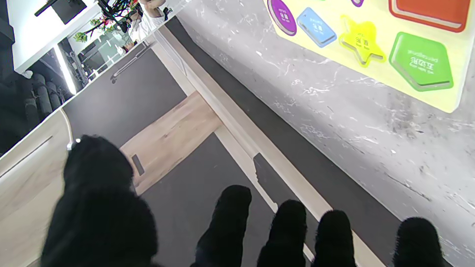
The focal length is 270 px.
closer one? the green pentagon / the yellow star the green pentagon
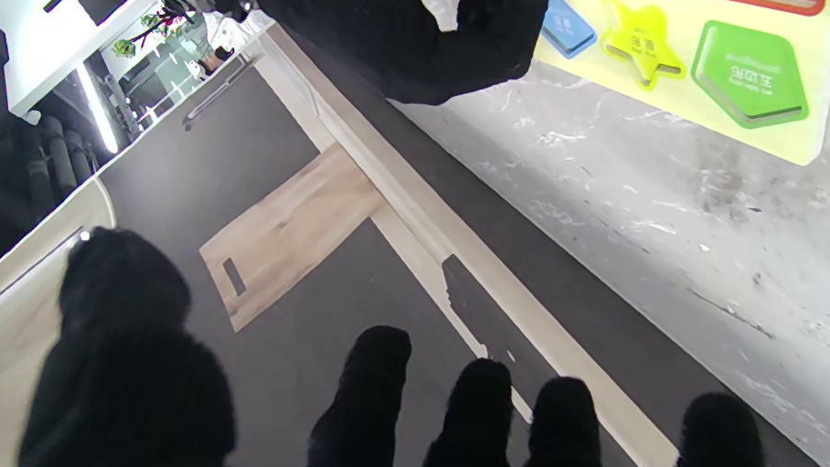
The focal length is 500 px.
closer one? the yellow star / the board the board
